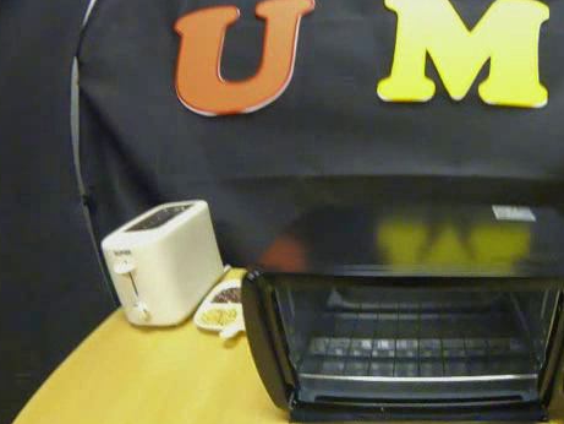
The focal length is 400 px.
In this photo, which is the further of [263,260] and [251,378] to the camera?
[251,378]

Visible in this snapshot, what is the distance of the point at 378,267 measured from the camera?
0.28m

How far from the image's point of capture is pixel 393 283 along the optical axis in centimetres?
26.9

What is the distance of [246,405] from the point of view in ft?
1.25

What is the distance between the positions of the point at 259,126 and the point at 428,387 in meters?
0.61

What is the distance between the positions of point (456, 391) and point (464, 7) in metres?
0.74

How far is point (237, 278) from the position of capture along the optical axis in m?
0.72

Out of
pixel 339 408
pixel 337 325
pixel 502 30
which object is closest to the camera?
pixel 339 408

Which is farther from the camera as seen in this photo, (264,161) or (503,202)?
(264,161)

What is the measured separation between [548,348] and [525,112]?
0.55m

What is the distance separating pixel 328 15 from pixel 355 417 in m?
0.74

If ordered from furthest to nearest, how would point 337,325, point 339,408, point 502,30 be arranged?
point 502,30, point 337,325, point 339,408

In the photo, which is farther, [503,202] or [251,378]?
[503,202]

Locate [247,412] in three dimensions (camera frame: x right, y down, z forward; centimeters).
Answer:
(-5.7, 22.7, 37.0)

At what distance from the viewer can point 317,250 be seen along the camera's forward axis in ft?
1.11

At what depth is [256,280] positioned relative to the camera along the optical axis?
30.4 centimetres

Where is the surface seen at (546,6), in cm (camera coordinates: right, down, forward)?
(43.6, -49.9, 55.7)

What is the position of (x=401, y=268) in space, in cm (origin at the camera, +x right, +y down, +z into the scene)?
(8.8, 4.8, 27.7)

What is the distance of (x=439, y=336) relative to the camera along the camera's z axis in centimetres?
36.7

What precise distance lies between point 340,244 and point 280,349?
118mm

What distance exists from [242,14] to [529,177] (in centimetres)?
70.0

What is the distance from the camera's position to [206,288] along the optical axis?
658 mm

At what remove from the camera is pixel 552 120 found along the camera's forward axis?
592 mm
